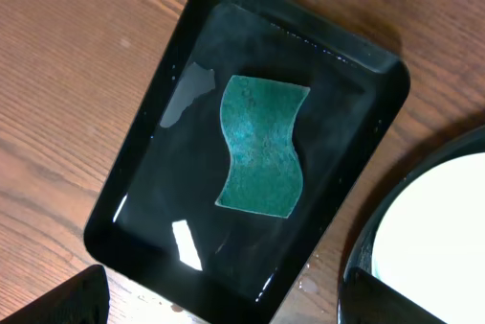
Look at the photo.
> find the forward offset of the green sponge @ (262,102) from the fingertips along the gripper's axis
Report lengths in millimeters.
205 mm along the approach axis.
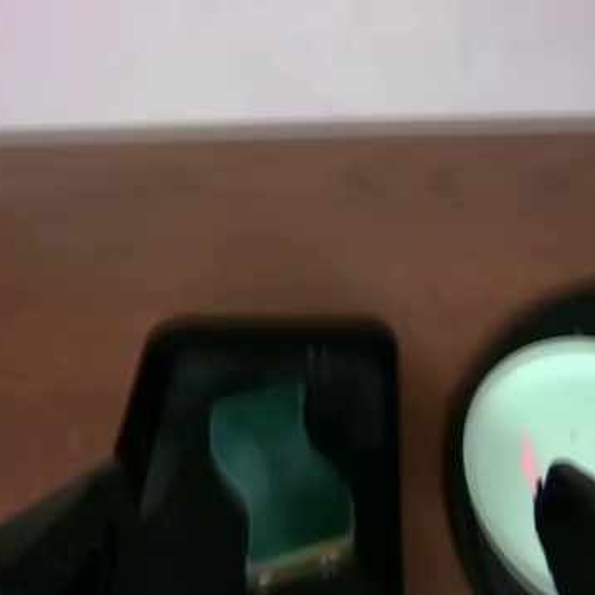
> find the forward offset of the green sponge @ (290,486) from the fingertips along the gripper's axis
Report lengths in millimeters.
180 mm along the approach axis.
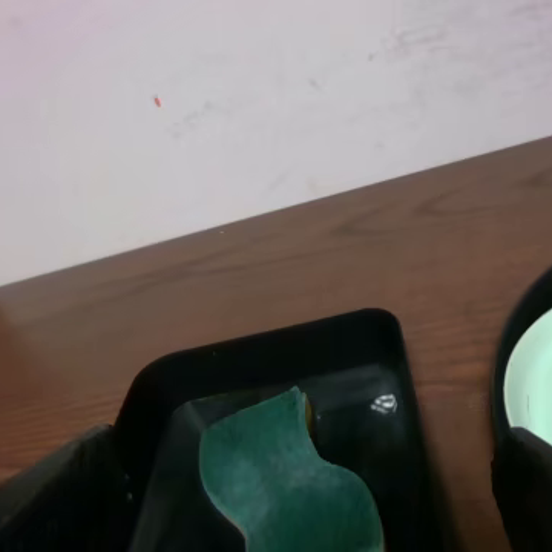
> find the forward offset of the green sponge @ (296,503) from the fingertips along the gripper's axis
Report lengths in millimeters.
97 mm along the approach axis.
